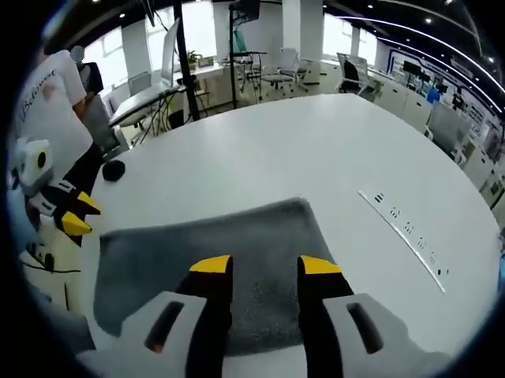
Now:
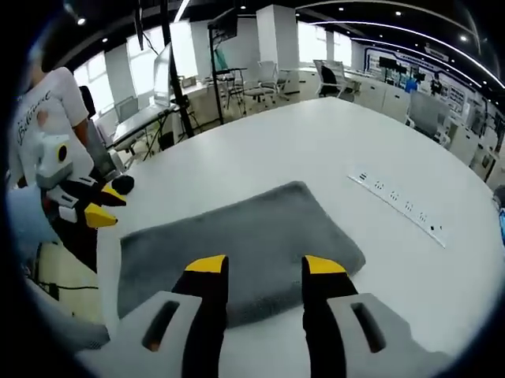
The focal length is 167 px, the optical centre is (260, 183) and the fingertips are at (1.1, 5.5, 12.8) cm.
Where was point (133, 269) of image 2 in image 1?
[112, 272]
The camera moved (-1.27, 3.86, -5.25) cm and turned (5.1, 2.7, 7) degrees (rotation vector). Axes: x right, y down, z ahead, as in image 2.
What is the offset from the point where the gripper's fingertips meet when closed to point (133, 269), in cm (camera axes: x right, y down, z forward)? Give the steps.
In image 1: (112, 272)
Lens distortion: too large to triangulate
Estimated depth: about 17.5 cm
Right of the camera: about -19.6 cm
Down from the camera: about 13.5 cm
Offset = (right, down, depth) - fingertips = (-19.6, 13.5, 17.5) - (1.1, 5.5, 12.8) = (-20.7, 8.0, 4.7) cm
If I closed now, would that point be between the fingertips? no
